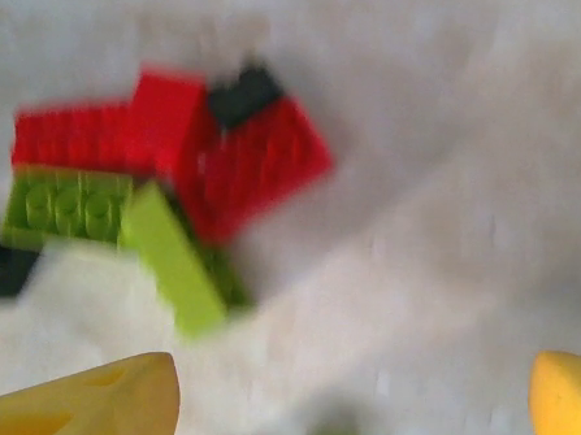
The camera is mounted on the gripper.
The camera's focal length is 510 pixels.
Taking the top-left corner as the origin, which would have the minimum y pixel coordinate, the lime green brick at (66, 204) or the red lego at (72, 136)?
The red lego
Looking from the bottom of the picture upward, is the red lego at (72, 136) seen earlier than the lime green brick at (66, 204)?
No
